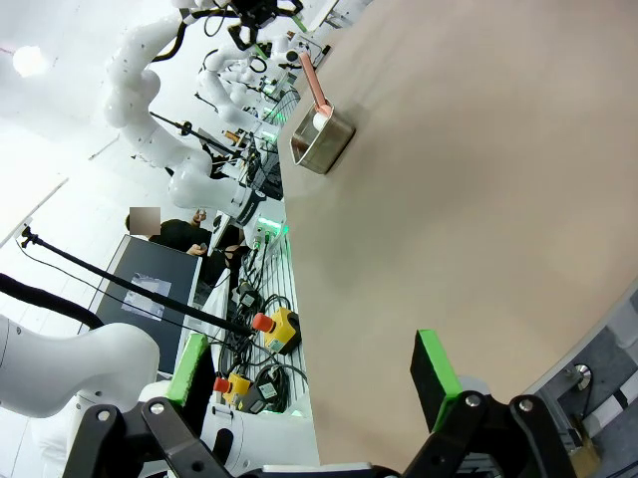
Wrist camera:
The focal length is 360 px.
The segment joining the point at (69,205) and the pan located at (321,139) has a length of 3.676 m.
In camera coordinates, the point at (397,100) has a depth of 0.525 m.
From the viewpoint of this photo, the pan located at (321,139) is 0.599 m away.
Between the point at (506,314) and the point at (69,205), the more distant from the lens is the point at (69,205).
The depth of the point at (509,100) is 0.306 m.
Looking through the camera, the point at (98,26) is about 3.000 m away.
